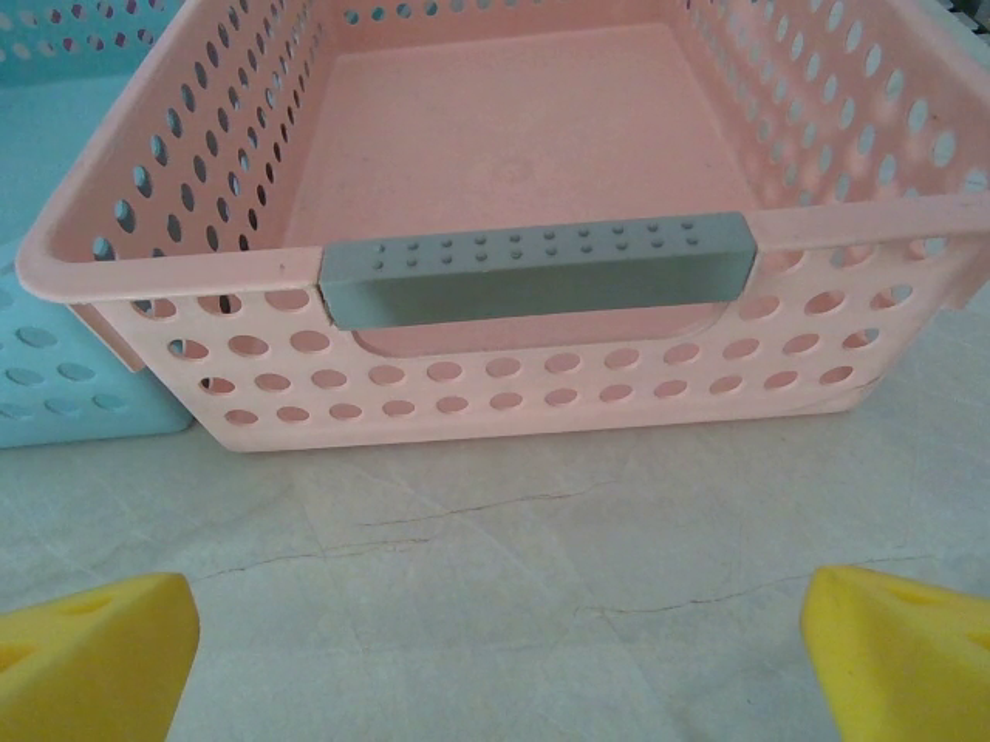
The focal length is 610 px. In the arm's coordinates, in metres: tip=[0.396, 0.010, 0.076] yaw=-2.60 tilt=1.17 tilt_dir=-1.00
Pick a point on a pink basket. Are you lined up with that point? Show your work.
Pink basket: at (526, 373)
Where the gripper would land if it went straight down: (517, 699)
Offset right in the picture ≈ 0.006 m
Offset up in the picture ≈ 0.064 m
Picture right, in the arm's axes = (cos(yaw), sin(yaw)) = (cos(-2.60), sin(-2.60)) = (-0.857, -0.516)
Picture up, in the arm's axes = (-sin(yaw), cos(yaw)) = (0.516, -0.857)
Move = offset right × picture right + offset up × picture up = 0.006 × (-0.857, -0.516) + 0.064 × (0.516, -0.857) = (0.028, -0.058) m
Goal = tip + move = (0.396, 0.010) + (0.028, -0.058) = (0.424, -0.048) m
Length of the move = √(0.028² + (-0.058)²) = 0.064 m
Lined up (within 0.02 m)? 0.064 ≥ 0.02, so no
